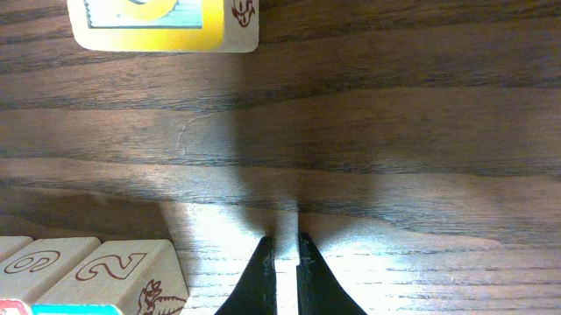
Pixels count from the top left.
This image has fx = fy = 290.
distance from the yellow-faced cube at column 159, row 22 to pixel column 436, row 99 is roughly 6.9 cm
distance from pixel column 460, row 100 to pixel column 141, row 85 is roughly 9.1 cm
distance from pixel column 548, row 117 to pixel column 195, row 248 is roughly 11.4 cm
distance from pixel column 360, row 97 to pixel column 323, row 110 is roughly 1.1 cm
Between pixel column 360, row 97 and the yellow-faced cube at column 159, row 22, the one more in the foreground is the yellow-faced cube at column 159, row 22.
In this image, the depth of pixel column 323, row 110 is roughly 8.1 cm.
